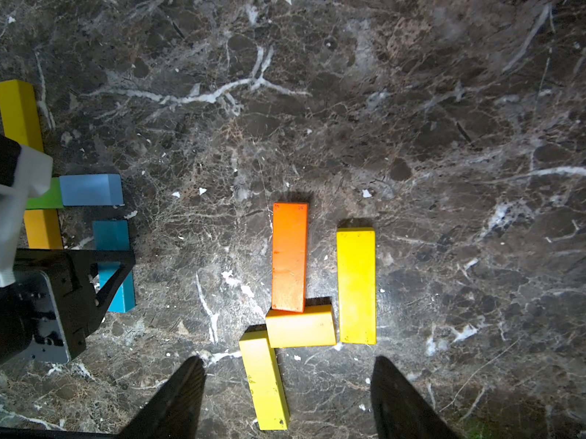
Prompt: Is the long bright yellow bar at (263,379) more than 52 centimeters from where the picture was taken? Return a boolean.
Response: false

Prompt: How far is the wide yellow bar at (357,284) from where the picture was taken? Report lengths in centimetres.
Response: approx. 20.2 centimeters

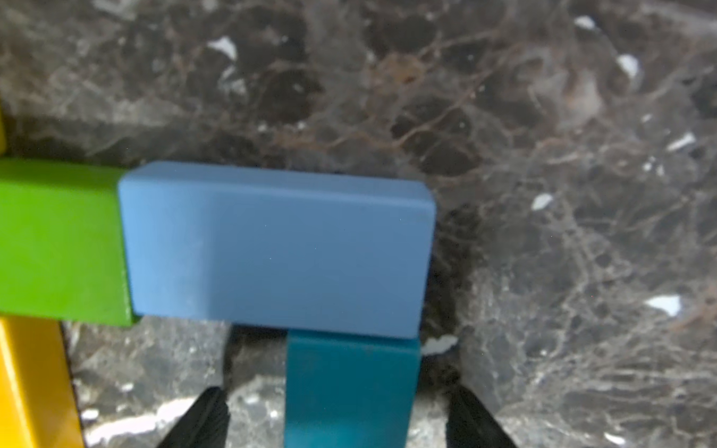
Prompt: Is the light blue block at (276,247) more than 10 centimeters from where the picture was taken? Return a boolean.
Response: false

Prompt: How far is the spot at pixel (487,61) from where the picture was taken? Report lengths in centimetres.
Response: approx. 7.2 centimeters

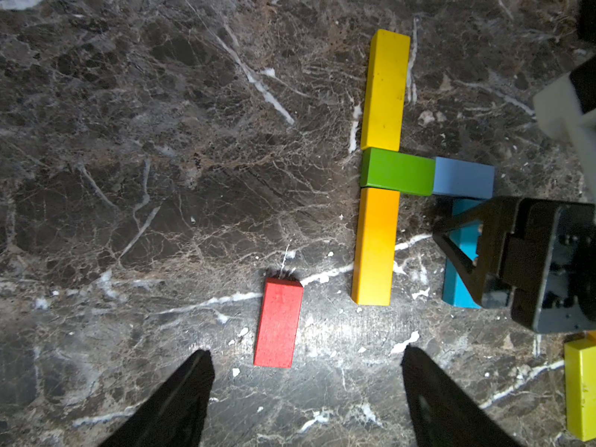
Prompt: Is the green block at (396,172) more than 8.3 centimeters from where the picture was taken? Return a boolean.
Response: true

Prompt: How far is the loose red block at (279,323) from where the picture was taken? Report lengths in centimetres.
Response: approx. 19.7 centimeters

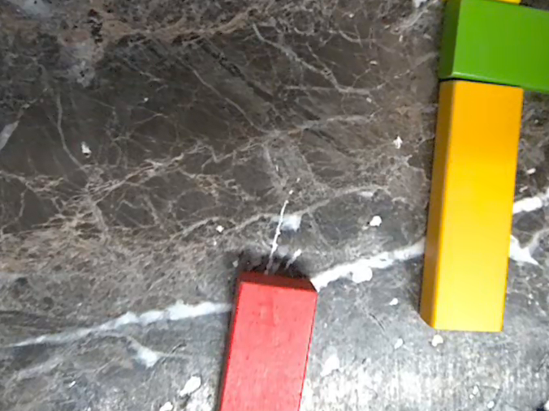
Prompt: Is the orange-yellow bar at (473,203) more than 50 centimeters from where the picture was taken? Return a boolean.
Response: false

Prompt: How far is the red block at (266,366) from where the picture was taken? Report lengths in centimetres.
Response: approx. 21.0 centimeters

